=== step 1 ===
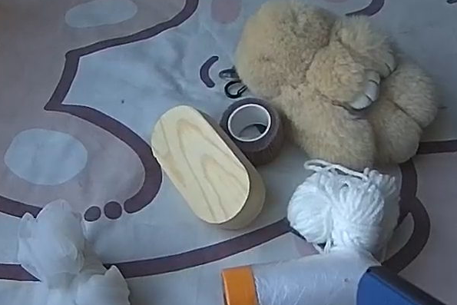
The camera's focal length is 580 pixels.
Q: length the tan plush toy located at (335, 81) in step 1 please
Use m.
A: 0.149 metres.
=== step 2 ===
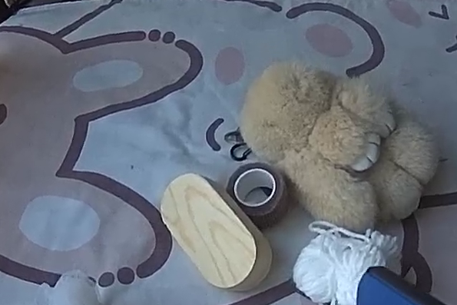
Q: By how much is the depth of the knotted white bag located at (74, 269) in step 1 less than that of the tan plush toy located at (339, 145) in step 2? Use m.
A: 0.063 metres.
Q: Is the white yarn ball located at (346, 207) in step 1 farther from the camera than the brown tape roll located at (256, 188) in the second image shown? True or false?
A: False.
